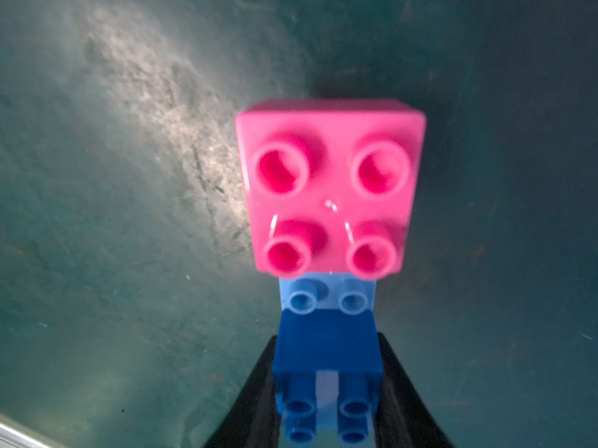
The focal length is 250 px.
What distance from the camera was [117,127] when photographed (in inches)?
3.36

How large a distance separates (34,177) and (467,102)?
147mm

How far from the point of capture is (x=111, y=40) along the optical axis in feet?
0.243

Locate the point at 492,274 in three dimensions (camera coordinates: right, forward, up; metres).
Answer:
(0.081, 0.099, -0.019)

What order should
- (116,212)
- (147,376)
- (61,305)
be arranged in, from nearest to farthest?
(116,212) → (61,305) → (147,376)

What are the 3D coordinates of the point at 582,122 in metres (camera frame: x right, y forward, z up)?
(0.089, 0.071, 0.030)

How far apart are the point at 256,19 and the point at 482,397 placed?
0.196m

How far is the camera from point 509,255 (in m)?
0.094

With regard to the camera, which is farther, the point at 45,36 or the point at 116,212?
the point at 116,212

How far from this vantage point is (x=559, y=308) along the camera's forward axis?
10.4 centimetres

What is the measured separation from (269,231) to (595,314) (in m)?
0.152

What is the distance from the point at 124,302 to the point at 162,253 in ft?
0.115

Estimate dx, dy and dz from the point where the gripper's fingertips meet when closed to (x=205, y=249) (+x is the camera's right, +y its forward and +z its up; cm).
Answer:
(-5.0, 1.0, 4.0)

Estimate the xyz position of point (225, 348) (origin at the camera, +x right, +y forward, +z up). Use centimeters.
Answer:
(-3.6, 13.1, -5.8)

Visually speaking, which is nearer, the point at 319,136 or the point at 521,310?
the point at 319,136

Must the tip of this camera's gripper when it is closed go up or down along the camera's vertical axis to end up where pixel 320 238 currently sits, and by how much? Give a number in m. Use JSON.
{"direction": "up", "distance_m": 0.046}

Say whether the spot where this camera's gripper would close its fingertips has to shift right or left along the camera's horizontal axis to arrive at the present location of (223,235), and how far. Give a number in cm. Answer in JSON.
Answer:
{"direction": "left", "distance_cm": 4.2}

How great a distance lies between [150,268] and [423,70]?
0.399 ft

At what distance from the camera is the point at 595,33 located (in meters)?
0.061

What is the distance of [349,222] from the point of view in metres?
0.060

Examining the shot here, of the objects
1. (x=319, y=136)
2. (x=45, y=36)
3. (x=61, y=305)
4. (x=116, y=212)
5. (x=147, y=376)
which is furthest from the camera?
(x=147, y=376)

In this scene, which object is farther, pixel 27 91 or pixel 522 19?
pixel 27 91

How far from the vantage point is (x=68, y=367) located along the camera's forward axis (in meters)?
0.147

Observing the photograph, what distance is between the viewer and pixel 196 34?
7.1cm

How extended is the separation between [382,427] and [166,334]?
106 millimetres

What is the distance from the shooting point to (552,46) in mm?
63

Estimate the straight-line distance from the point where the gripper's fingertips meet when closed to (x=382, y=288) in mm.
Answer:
35
